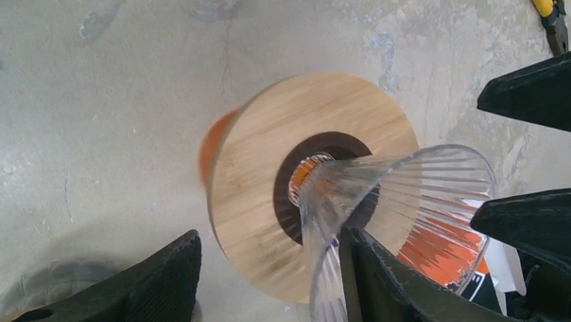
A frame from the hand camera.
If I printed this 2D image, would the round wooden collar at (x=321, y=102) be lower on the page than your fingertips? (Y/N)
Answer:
N.
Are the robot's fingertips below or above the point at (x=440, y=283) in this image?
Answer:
In the image, the robot's fingertips are above the point at (x=440, y=283).
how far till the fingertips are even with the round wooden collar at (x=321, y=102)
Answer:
Around 75 mm forward.
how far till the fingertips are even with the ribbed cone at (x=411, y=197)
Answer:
Around 59 mm forward.
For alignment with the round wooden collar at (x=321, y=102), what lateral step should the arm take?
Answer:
Estimate: 19 mm to the right.
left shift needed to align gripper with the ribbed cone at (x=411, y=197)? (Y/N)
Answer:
N
